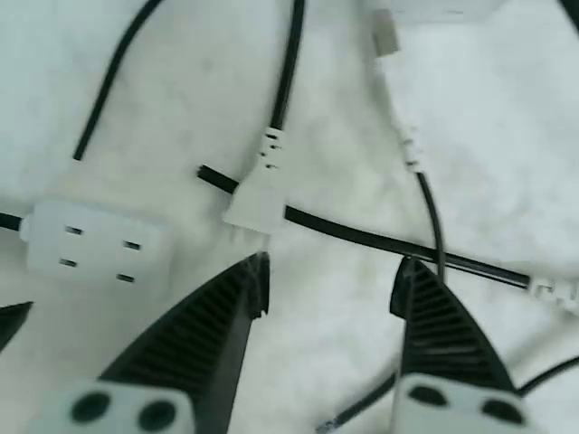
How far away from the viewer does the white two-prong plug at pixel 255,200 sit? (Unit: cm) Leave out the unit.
15.5

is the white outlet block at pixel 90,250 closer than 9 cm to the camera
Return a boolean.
False

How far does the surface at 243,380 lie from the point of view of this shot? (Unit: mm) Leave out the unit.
163

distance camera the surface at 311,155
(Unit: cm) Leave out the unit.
15.4

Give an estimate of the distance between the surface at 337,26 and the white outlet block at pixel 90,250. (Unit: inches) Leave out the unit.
4.7

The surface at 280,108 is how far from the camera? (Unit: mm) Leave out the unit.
150

